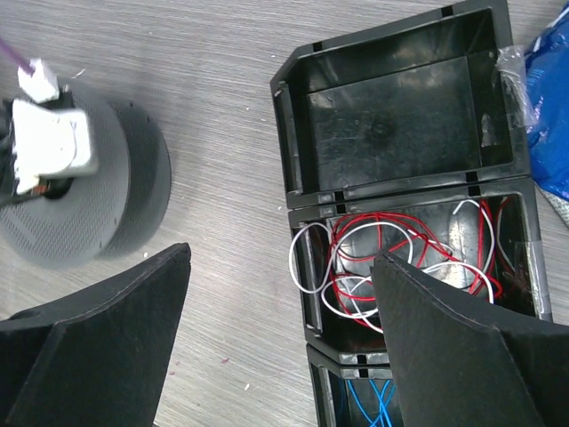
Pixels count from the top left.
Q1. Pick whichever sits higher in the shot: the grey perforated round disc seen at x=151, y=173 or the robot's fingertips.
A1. the grey perforated round disc seen at x=151, y=173

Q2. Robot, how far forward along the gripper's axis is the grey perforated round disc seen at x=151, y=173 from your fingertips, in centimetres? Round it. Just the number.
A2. 19

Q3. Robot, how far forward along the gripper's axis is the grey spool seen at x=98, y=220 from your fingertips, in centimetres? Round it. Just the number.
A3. 13

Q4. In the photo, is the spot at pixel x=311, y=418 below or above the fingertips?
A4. below

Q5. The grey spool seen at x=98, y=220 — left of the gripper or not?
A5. yes

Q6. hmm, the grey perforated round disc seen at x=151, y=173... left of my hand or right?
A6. left

